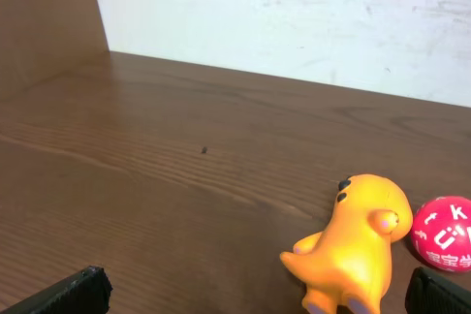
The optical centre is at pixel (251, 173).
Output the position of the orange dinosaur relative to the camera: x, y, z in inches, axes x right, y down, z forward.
2.3, 2.3, 8.3
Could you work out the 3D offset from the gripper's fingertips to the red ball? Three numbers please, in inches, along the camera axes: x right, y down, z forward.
6.2, 0.6, 5.9
